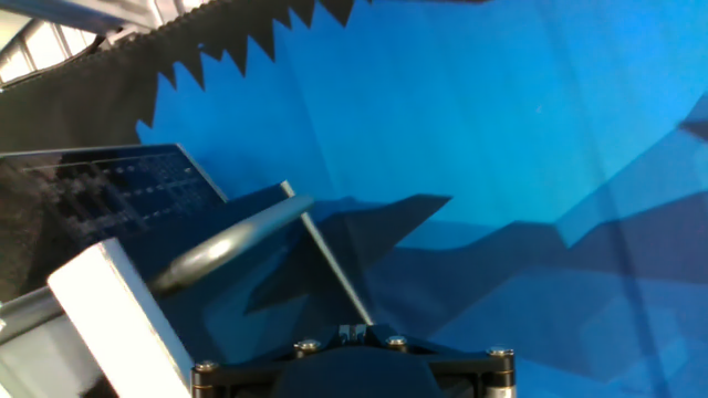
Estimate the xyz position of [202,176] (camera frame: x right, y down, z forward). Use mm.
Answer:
(-130, -25, 419)

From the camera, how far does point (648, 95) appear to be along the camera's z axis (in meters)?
0.382

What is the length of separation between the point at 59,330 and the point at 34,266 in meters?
0.036

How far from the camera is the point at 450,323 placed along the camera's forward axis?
43.7 centimetres

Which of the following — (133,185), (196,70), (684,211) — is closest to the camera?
(133,185)

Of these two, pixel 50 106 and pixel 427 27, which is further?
pixel 50 106

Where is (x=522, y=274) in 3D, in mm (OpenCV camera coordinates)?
(138, 57, 419)

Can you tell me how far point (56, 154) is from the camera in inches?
11.36

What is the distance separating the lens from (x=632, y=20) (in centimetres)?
37.6

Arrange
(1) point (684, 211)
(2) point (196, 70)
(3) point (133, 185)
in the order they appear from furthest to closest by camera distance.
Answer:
(2) point (196, 70)
(1) point (684, 211)
(3) point (133, 185)

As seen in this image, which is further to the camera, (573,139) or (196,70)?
(196,70)

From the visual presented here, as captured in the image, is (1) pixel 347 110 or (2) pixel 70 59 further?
(2) pixel 70 59

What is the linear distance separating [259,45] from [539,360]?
0.359m

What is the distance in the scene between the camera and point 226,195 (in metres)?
0.450

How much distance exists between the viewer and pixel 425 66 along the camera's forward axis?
1.329 feet

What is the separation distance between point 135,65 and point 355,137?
207 millimetres

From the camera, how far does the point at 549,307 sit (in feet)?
1.379

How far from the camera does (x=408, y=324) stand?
443 mm

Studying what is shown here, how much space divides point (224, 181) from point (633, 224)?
0.345 m

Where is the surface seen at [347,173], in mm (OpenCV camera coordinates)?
(-9, -29, 429)

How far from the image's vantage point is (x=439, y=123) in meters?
0.410

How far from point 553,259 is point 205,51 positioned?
0.343 m
